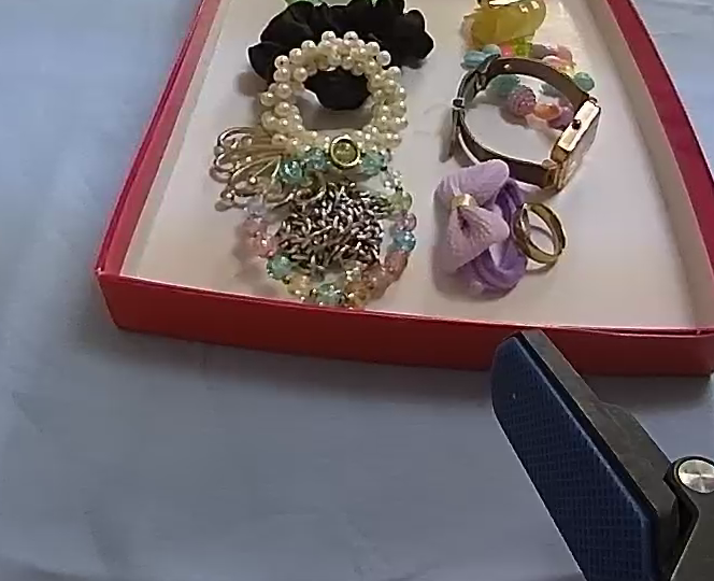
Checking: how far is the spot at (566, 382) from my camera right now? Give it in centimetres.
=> 10.2 cm
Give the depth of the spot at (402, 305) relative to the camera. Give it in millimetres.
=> 220 mm
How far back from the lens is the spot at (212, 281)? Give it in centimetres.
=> 21.5 cm
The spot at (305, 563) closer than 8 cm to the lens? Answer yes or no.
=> no
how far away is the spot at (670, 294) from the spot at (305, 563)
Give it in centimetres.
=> 15.9 cm
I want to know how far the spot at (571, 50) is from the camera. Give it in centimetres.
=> 31.0 cm
